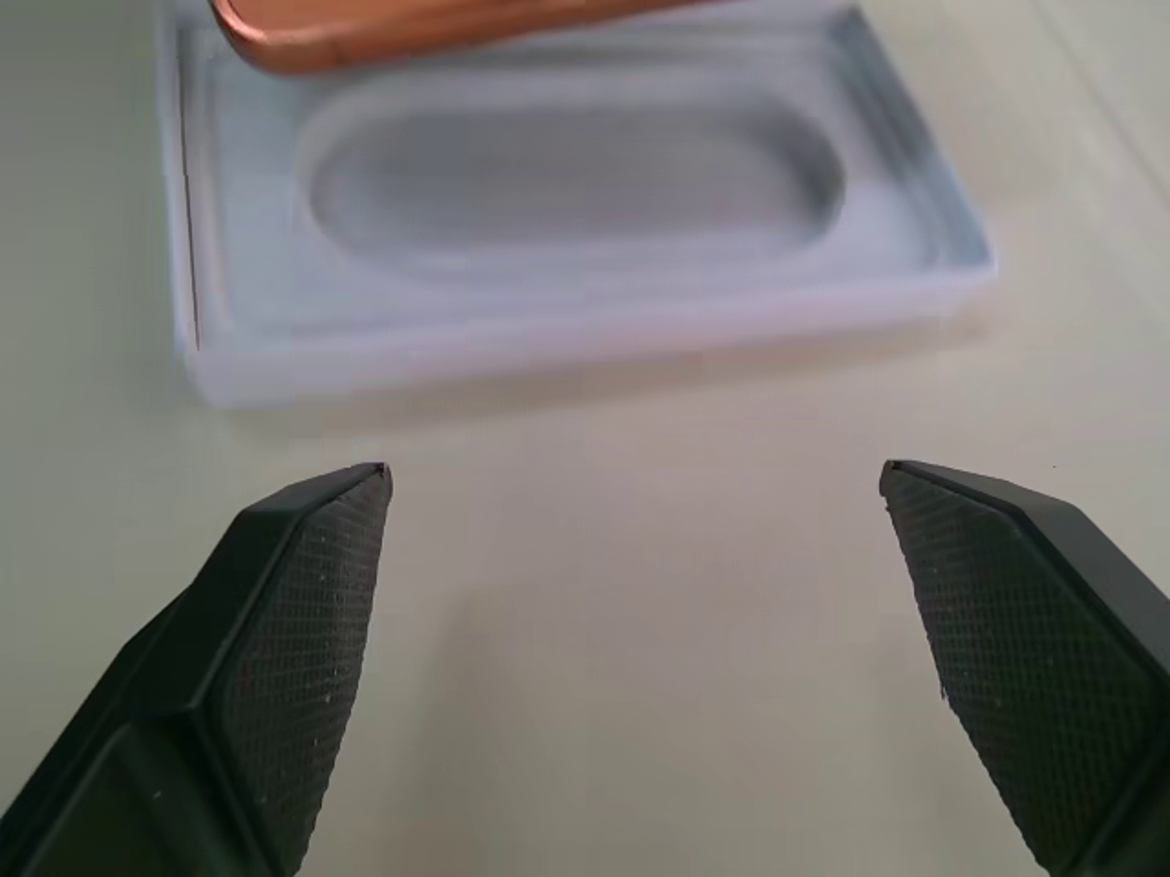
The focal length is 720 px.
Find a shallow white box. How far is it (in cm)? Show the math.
Position in the image: (724, 172)
Edges: (171, 210), (941, 155)
Size in the image = √((941 - 171)² + (210 - 155)²) = 772 px
Physical size ≈ 21.3 cm
Distance = focal length × physical size / size in the image = 720 × 21.3 / 772 = 19.9 cm
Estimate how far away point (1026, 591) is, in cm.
7.0
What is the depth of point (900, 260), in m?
0.205
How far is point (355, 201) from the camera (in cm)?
17.4
